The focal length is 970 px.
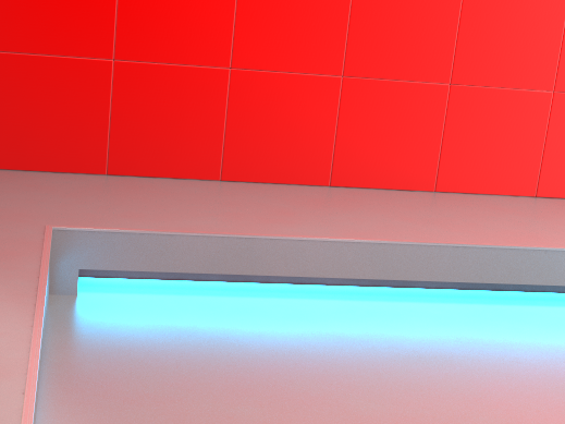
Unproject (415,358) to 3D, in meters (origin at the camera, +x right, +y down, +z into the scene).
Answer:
(0.44, 0.48, 3.24)

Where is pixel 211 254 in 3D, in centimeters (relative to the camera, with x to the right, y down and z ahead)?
(-26, 15, 350)

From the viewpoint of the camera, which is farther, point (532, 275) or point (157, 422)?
point (532, 275)

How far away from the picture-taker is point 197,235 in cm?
347

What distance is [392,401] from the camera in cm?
290

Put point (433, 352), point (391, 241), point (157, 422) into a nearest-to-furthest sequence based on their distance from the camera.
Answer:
point (157, 422) → point (433, 352) → point (391, 241)

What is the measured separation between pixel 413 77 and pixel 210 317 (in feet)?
5.17

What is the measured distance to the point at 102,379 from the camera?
283 cm

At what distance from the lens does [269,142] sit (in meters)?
4.26

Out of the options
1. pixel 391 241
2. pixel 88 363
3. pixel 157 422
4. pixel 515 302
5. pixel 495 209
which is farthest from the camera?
pixel 495 209

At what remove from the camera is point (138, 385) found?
2821mm

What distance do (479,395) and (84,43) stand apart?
2.14m

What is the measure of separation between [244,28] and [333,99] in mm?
510

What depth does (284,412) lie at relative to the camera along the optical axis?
9.05ft

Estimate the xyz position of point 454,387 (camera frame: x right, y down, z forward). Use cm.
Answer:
(53, 54, 305)

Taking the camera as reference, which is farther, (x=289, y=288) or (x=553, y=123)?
(x=553, y=123)

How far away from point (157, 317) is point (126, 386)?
543mm

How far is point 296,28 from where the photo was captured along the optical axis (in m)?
4.14

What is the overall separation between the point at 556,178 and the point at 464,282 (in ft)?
3.08

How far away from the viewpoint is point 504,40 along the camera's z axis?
4343mm

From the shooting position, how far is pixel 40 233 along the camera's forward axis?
3279 millimetres

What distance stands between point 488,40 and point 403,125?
53 cm
